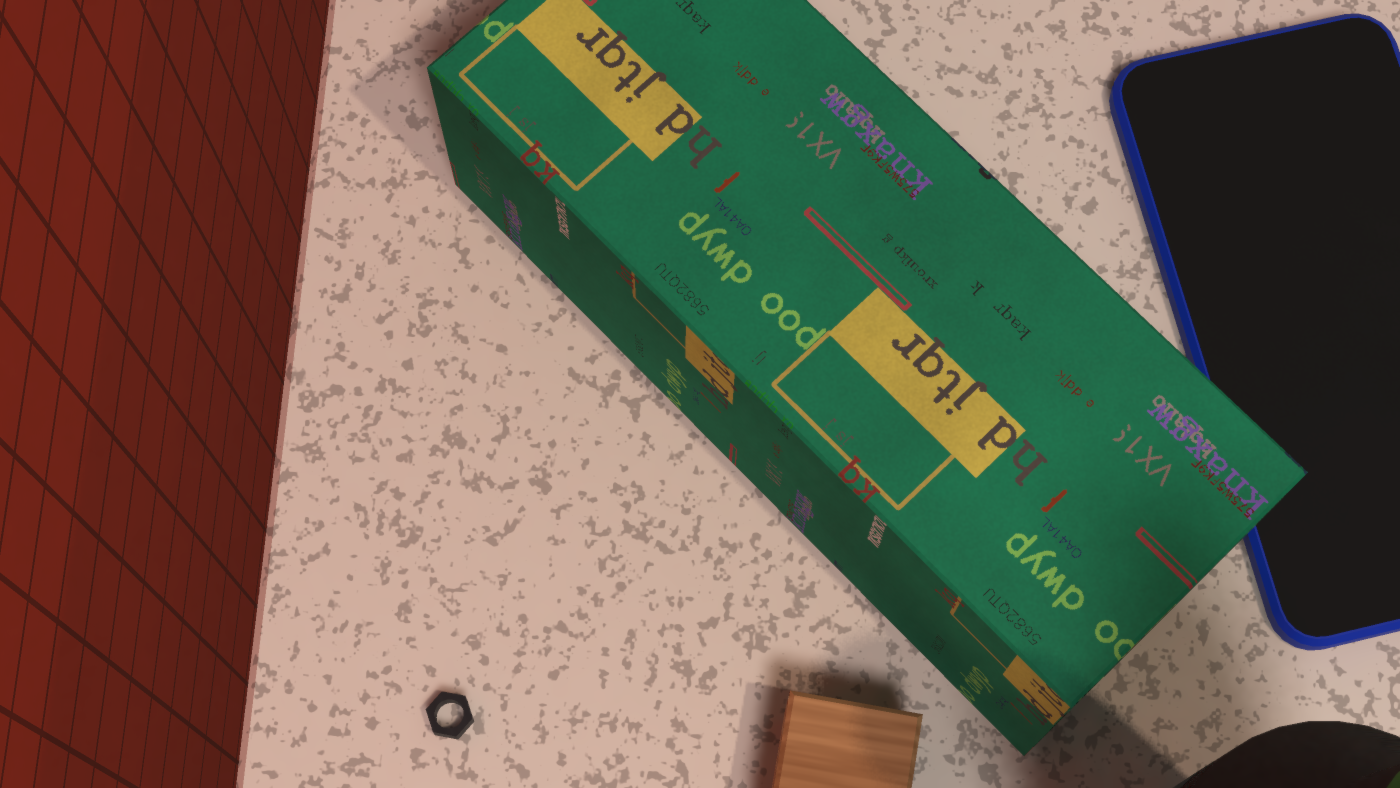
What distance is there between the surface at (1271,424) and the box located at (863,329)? 12.0 centimetres
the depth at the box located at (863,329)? 51.2 centimetres
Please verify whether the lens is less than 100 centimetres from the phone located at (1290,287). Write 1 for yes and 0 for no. 1
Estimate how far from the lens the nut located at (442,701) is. 55.6 centimetres
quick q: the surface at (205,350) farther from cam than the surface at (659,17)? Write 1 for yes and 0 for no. 1
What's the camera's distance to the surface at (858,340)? 51.1 centimetres
